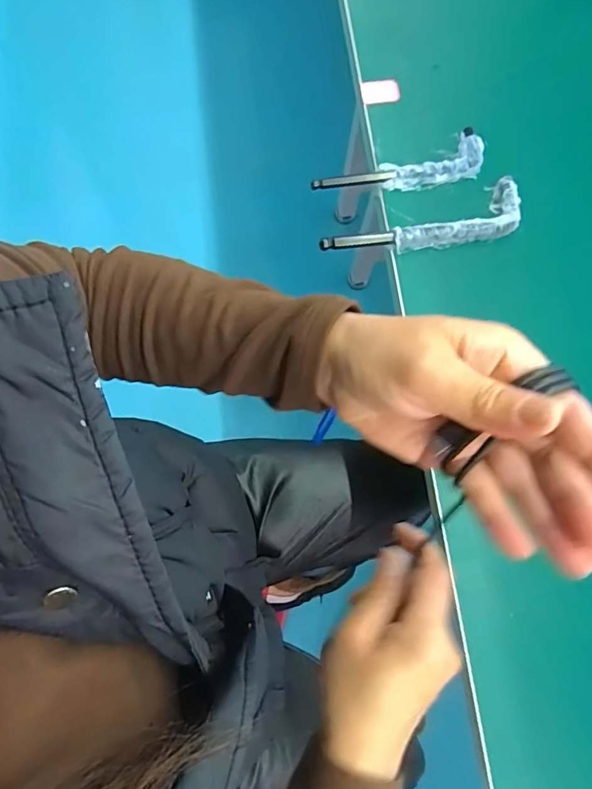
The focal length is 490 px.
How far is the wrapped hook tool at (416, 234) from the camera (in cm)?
42.7
